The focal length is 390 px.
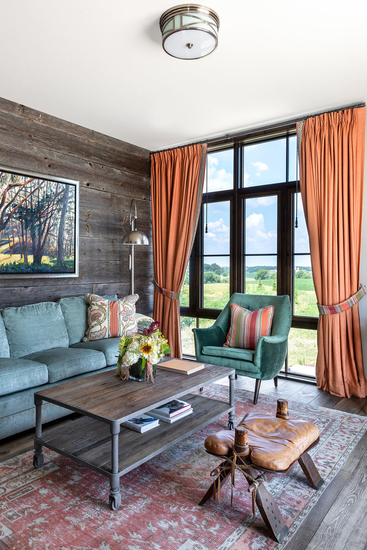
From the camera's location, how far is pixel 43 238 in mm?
3789

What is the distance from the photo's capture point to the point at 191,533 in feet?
5.53

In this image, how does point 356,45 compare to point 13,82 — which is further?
point 13,82

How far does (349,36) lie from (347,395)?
2.85 m

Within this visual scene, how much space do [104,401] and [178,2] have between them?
7.55 feet

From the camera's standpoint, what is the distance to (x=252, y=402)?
3.31 meters

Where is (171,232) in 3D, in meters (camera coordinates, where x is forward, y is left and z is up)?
(4.74, 0.15, 0.52)

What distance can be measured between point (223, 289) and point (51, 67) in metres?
2.84

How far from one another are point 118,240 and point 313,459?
10.5ft

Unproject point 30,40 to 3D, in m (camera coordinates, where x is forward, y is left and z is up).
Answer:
(2.62, 1.04, 1.59)

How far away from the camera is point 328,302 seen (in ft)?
11.8

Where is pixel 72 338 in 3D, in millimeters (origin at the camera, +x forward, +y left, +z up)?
(3656, 1057, -604)

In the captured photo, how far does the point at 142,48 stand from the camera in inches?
106

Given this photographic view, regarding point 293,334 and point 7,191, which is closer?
point 7,191

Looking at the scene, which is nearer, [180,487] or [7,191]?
[180,487]

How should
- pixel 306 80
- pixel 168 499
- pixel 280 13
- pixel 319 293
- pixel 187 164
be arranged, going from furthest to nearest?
pixel 187 164
pixel 319 293
pixel 306 80
pixel 280 13
pixel 168 499

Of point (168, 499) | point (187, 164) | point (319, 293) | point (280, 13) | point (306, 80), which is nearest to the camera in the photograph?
point (168, 499)

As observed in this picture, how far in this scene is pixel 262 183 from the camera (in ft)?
14.0

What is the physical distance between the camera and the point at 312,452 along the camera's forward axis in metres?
2.46

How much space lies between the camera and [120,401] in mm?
2055

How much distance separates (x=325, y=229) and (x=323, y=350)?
115cm

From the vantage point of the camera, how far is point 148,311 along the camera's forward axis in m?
5.16

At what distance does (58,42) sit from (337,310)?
312 centimetres
